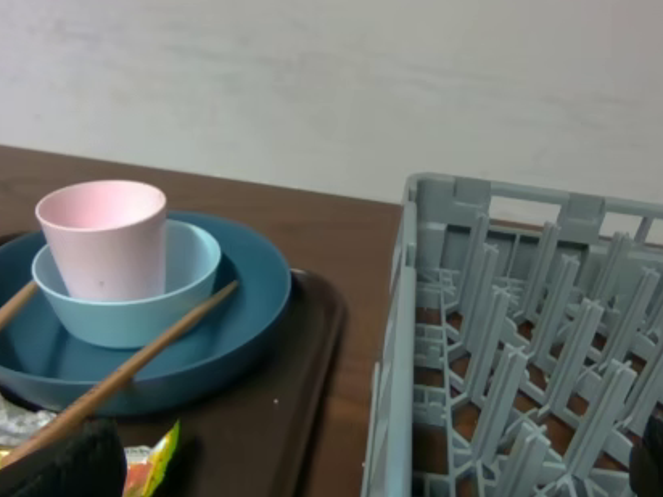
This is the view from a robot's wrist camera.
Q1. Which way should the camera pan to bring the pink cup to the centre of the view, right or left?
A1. left

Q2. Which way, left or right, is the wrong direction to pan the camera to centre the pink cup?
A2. right

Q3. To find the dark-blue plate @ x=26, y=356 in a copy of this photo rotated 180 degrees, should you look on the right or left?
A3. right

